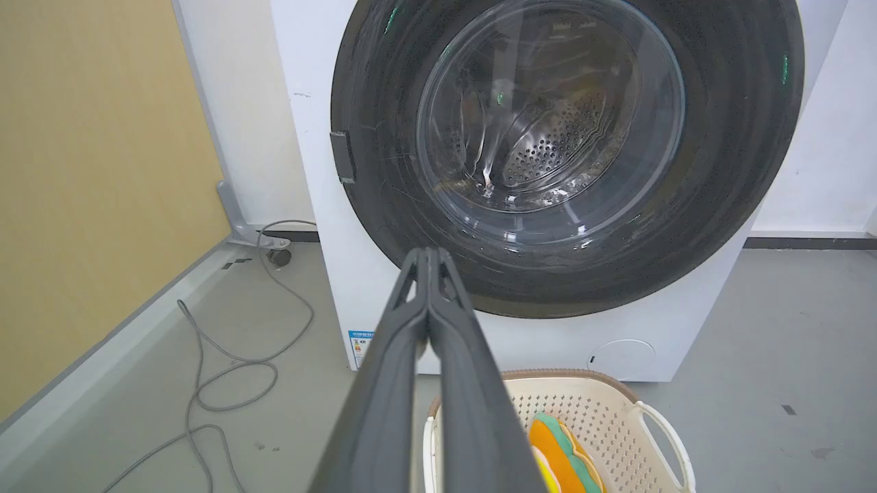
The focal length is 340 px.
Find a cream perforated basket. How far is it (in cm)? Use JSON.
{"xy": [579, 396], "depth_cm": 51.1}
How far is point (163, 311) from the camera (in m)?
0.862
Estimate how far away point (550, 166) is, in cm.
47.2
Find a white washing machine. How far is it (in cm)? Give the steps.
Position in the image: (549, 135)
Opposite edges: (310, 190), (766, 190)
Apparent size = 766 - 310 = 456 px
Physical size ≈ 55.0 cm
Distance = focal length · physical size / apparent size = 340 · 55.0 / 456 = 41.0 cm
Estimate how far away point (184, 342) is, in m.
0.801
